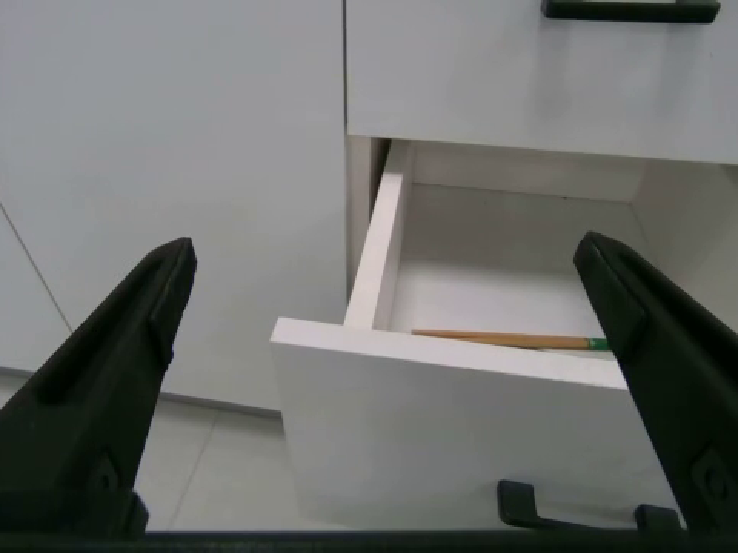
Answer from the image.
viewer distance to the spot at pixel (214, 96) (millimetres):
396
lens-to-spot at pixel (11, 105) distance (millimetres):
428
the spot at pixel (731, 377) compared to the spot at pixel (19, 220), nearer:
spot at pixel (731, 377)
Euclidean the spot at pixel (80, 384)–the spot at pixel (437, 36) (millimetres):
335
